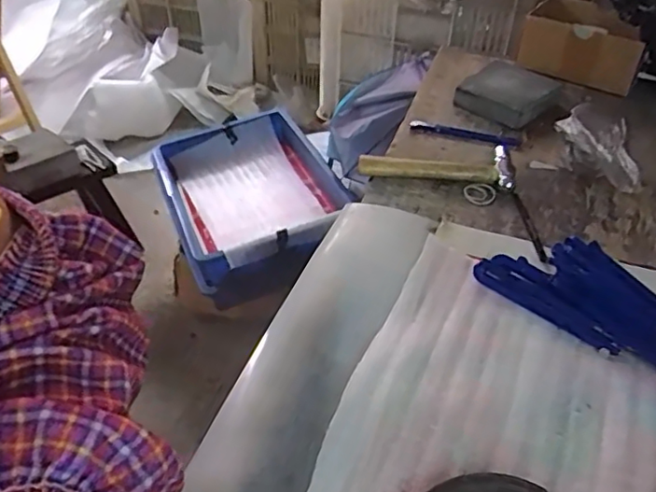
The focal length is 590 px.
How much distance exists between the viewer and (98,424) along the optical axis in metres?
0.25

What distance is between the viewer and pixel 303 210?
1.11m

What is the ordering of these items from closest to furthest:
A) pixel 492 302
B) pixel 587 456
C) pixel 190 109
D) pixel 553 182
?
pixel 587 456
pixel 492 302
pixel 553 182
pixel 190 109

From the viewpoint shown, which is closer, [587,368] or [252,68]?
[587,368]

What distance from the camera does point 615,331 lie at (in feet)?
1.35

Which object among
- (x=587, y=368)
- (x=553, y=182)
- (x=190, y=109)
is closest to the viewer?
(x=587, y=368)

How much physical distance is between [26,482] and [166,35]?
1.77 meters

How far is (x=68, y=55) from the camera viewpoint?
1804 millimetres

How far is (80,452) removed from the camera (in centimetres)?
24.2

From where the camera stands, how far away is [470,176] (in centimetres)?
56.8

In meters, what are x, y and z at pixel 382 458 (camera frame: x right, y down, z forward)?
(0.032, 0.125, 0.347)

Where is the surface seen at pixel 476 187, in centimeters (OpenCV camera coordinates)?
(14.4, -5.7, 56.4)

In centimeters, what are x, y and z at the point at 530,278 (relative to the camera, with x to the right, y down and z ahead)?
(16.2, 2.6, 46.0)

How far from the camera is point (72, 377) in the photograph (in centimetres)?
28.6

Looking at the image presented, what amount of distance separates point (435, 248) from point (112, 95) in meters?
1.51

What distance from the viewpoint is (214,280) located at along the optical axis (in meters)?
1.00

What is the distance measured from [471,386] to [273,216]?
0.78 meters

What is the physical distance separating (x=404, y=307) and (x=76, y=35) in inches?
64.19

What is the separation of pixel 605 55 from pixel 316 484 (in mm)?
641

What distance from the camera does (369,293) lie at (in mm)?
451

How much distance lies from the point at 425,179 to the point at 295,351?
243mm

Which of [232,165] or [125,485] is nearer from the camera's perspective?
[125,485]

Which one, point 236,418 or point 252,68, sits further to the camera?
point 252,68
